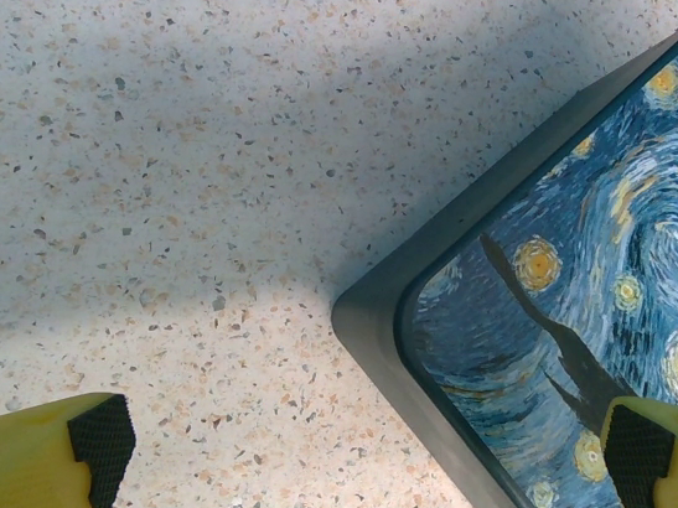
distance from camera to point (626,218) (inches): 4.7
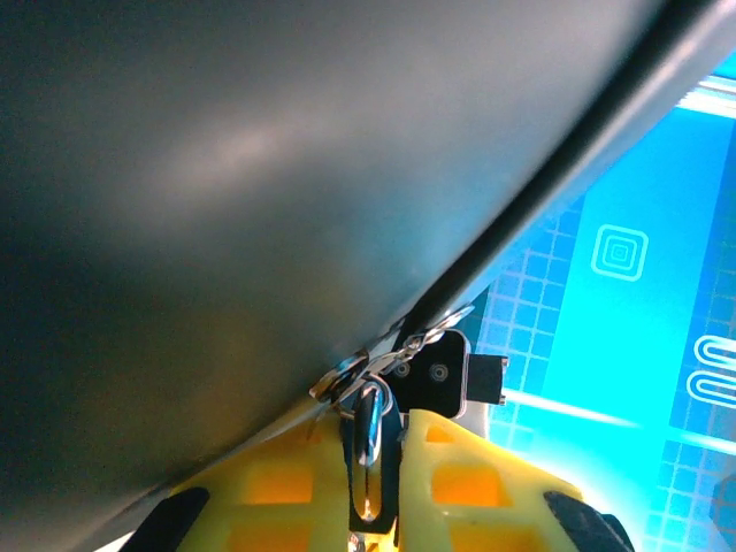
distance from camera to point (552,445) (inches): 26.1
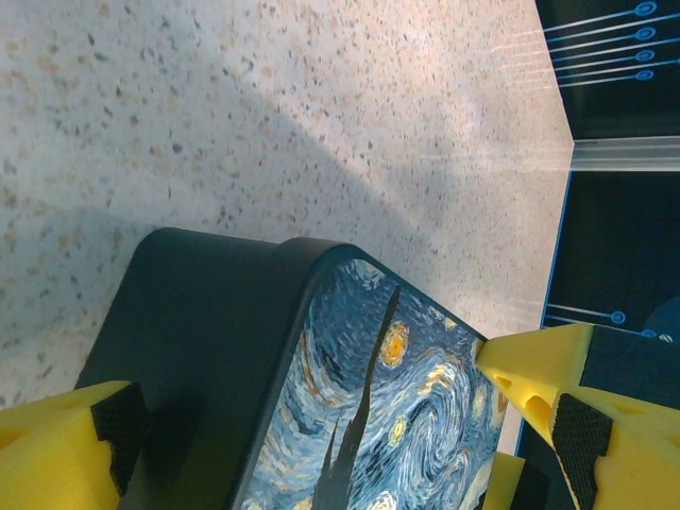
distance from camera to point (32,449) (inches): 2.5
